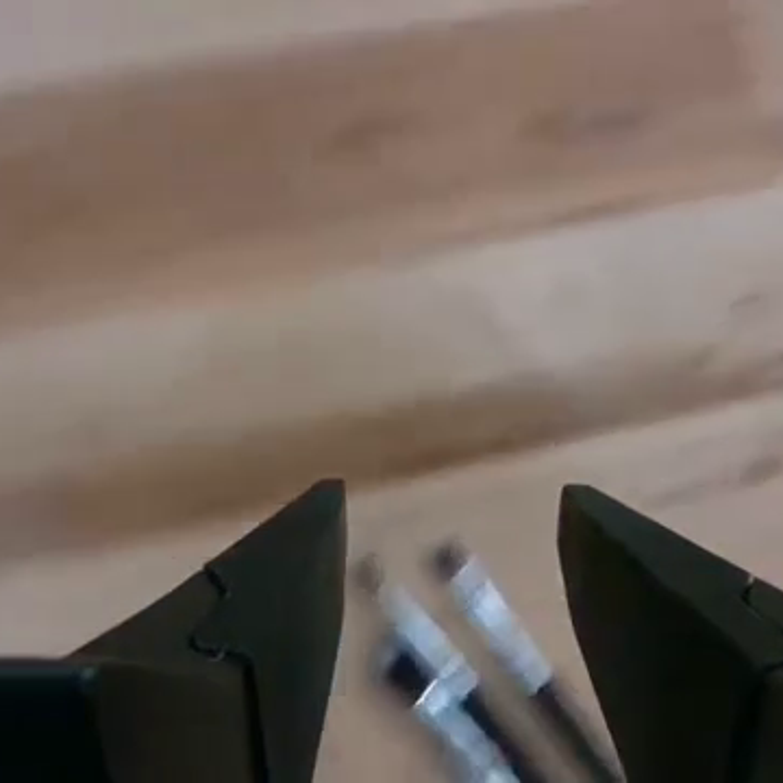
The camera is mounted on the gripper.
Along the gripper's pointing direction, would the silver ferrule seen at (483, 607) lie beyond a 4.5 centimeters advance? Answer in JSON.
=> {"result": false}
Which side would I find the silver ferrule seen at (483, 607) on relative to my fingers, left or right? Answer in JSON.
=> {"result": "right"}
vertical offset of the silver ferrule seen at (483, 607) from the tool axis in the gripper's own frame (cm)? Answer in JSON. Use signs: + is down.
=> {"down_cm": 4.1}
